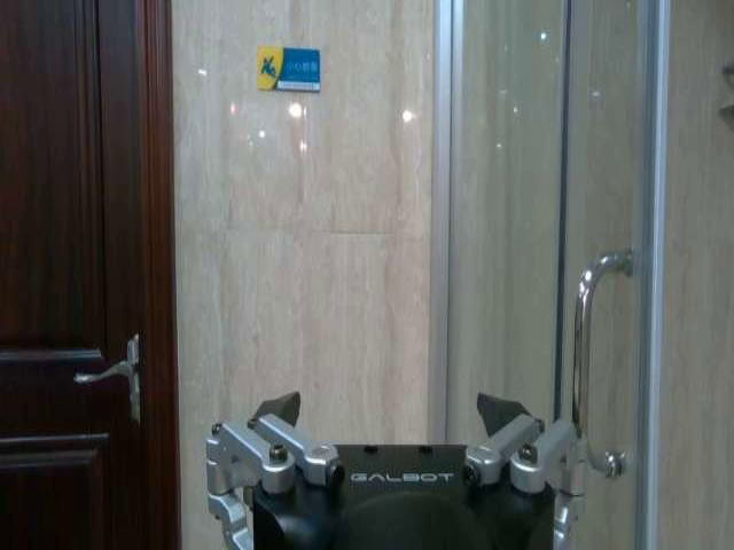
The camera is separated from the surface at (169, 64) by 68 centimeters.
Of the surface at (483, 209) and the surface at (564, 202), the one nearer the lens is the surface at (564, 202).
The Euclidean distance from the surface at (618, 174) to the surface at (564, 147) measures 6 centimeters.
